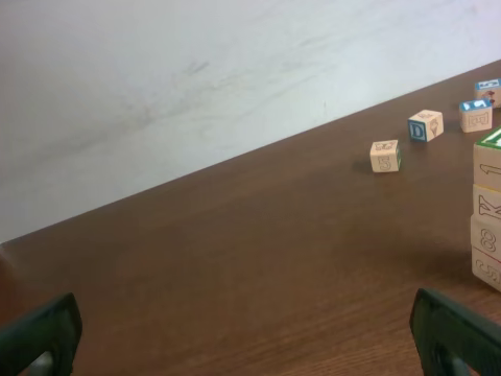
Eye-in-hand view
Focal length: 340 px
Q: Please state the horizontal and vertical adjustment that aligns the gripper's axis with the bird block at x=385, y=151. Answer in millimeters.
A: 166 to the right, then 69 down
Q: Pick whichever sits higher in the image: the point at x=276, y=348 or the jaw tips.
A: the jaw tips
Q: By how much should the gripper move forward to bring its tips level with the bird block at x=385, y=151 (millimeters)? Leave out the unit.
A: 318
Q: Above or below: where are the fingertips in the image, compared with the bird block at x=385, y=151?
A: below
